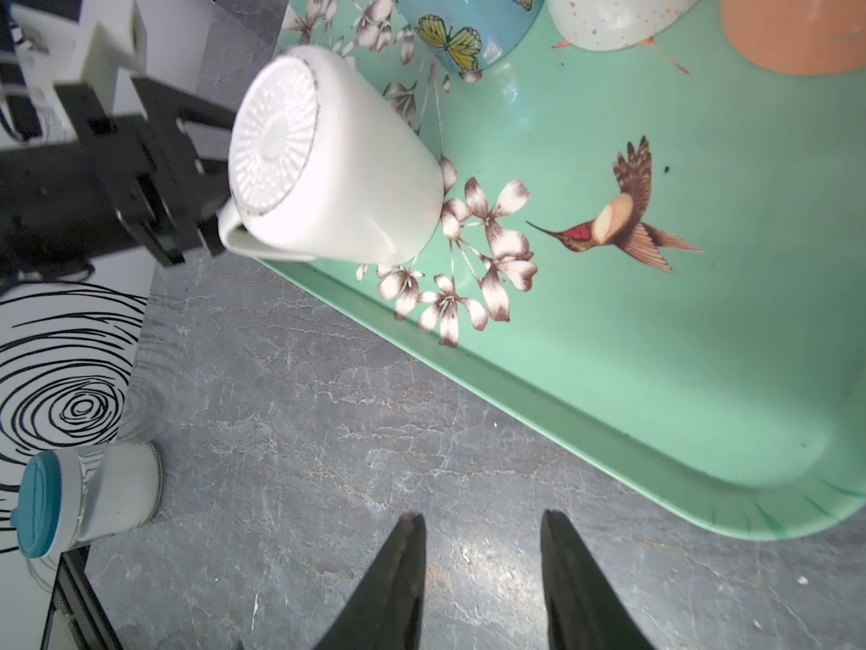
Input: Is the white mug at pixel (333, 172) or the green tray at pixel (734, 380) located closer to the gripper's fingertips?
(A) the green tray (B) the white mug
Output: A
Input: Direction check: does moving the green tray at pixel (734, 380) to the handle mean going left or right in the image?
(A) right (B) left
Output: B
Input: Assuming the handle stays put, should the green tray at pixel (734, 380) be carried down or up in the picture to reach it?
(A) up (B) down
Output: A
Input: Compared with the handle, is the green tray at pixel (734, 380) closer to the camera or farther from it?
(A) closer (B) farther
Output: A
